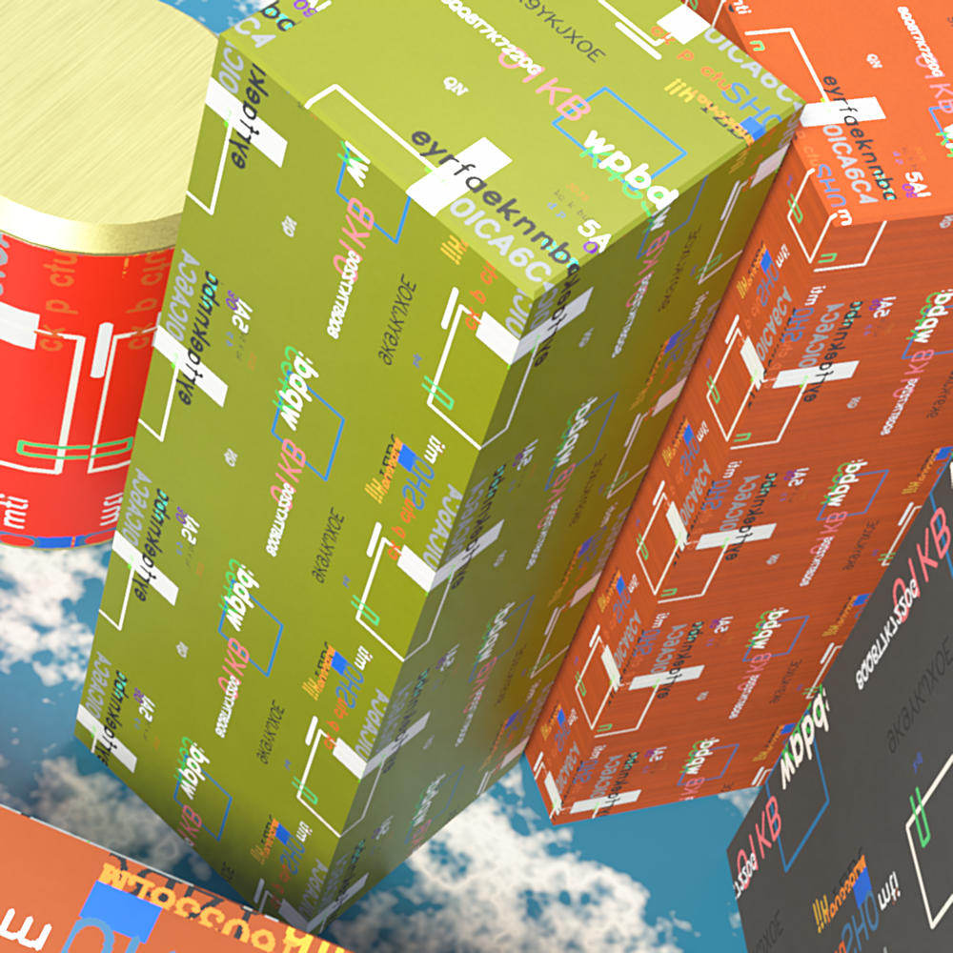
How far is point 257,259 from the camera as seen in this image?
1.633 feet

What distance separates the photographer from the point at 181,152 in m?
0.60

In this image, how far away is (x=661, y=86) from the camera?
0.49 metres

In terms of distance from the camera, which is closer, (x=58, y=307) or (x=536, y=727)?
(x=58, y=307)

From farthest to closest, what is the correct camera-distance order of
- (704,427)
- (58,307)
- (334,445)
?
(58,307) → (704,427) → (334,445)

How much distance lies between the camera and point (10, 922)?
1.648 ft

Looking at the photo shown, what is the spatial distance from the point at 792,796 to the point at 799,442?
0.328 ft

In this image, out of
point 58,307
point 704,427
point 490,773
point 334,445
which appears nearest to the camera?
point 334,445

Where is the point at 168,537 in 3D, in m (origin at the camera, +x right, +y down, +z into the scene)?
(-0.059, 0.012, 0.566)

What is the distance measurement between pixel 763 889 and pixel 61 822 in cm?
14.9

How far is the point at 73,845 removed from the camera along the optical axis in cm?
51.3

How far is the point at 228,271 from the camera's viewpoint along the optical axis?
0.51 m

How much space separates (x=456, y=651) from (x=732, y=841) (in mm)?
124

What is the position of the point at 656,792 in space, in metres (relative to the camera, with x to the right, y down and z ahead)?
(0.039, 0.069, 0.654)

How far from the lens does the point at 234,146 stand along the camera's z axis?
485 millimetres

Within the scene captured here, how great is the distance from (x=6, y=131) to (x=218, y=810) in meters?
0.14

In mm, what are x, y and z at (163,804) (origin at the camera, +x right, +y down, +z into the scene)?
(-66, 69, 627)

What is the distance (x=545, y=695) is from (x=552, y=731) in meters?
0.01

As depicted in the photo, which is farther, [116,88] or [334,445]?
[116,88]

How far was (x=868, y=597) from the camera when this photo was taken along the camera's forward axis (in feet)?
2.00

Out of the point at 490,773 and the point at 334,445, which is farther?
the point at 490,773

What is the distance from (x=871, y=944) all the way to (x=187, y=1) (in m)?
0.33

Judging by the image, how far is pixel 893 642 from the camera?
567mm
